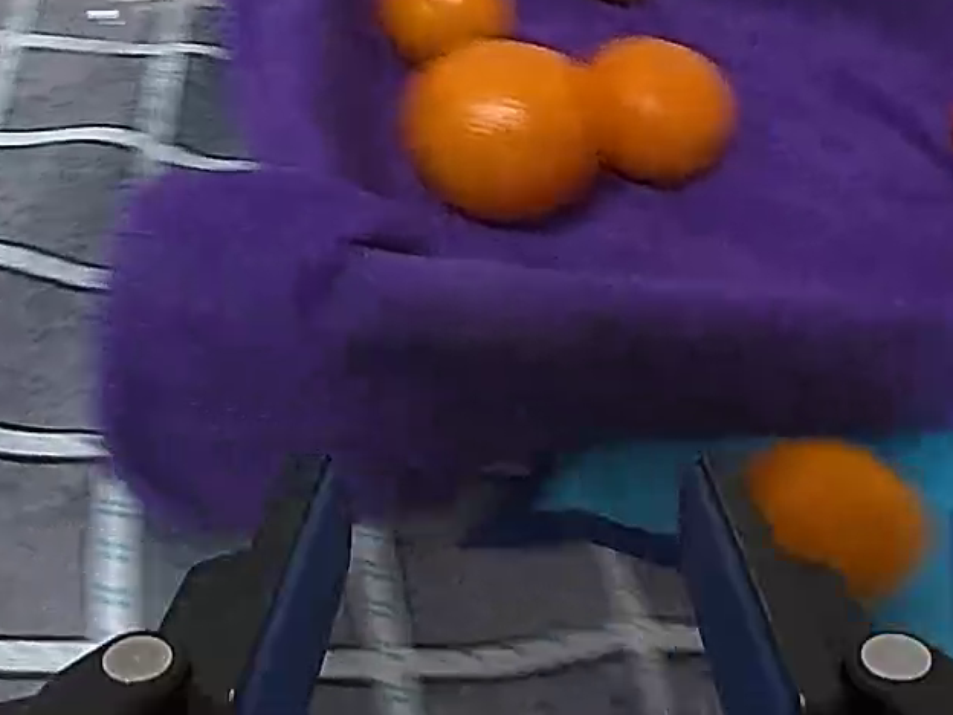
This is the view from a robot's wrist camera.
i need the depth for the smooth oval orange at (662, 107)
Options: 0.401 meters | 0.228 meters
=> 0.228 meters
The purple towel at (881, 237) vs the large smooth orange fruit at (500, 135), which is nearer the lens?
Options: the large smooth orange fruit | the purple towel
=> the large smooth orange fruit
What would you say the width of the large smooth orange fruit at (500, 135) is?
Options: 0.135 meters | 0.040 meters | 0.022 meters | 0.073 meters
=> 0.040 meters
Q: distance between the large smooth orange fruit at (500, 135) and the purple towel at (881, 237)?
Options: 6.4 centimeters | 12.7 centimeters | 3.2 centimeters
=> 12.7 centimeters
